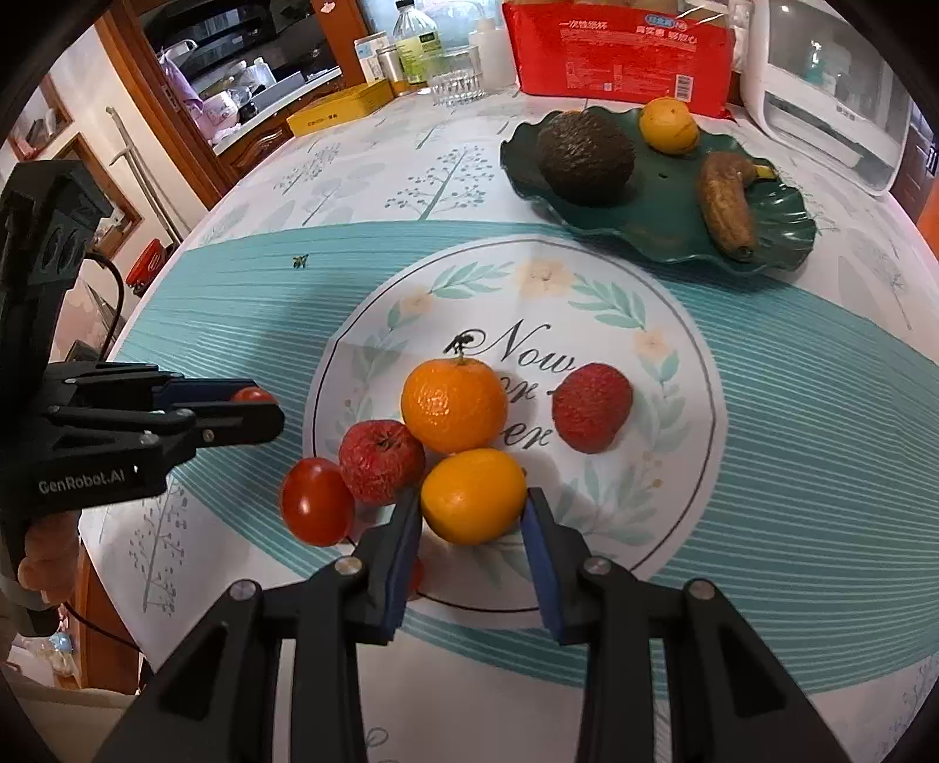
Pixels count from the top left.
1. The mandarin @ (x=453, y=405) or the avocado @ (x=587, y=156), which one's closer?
The mandarin.
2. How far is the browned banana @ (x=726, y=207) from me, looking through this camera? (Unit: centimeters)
14.2 cm.
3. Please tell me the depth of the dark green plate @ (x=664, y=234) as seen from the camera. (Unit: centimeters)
17.8 cm.
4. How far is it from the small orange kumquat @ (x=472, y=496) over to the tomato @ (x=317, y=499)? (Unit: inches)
2.4 in.
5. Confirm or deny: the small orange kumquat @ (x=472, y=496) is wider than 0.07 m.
No.
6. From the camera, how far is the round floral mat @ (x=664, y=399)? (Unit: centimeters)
14.1 cm.
